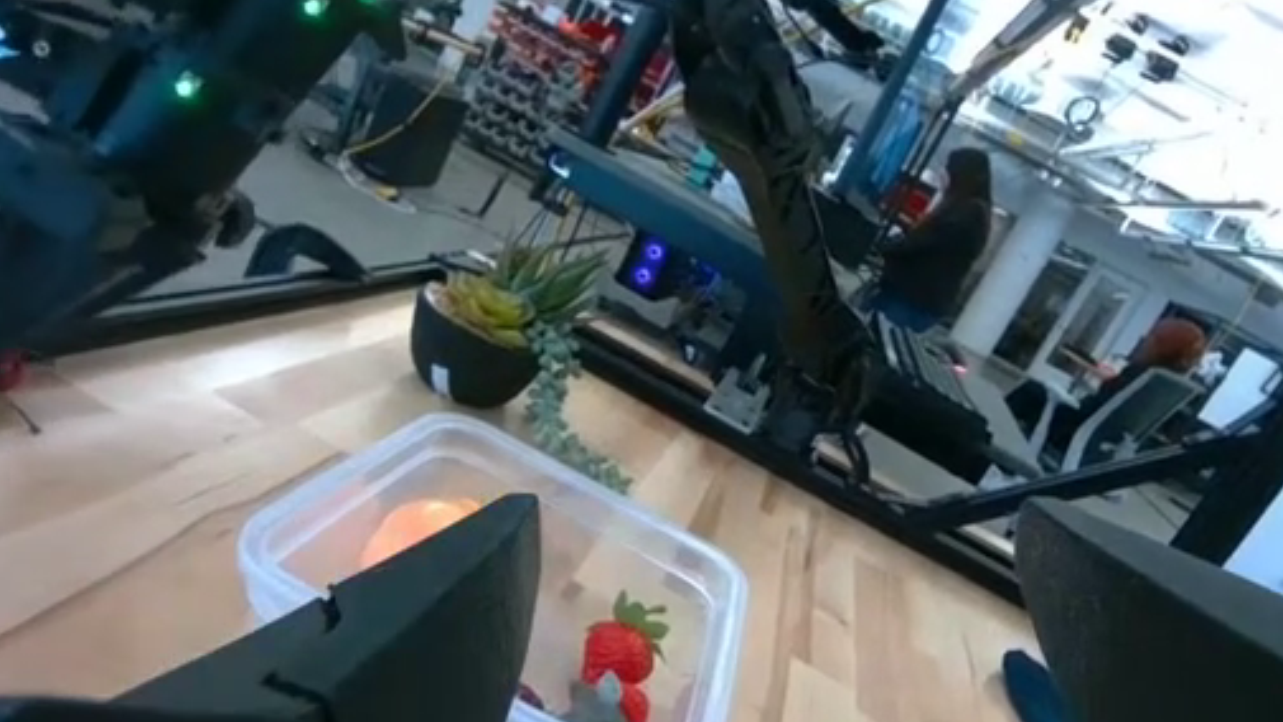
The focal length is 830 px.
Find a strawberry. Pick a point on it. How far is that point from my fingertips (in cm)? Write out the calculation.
Where the fingertips would meet: at (784, 530), depth ≈ 11.0 cm
Strawberry: at (626, 636), depth ≈ 35.5 cm
Ahead = object depth - fingertip depth = 35.5 - 11.0 = 24.5 cm
Right of the fingertips ≈ -4.6 cm
Down from the fingertips ≈ 8.9 cm
Straight-line distance = √(ahead² + right² + down²) = √(24.5² + (-4.6)² + 8.9²) = 26.5 cm
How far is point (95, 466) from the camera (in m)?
0.35
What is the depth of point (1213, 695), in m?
0.07
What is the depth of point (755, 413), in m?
0.81
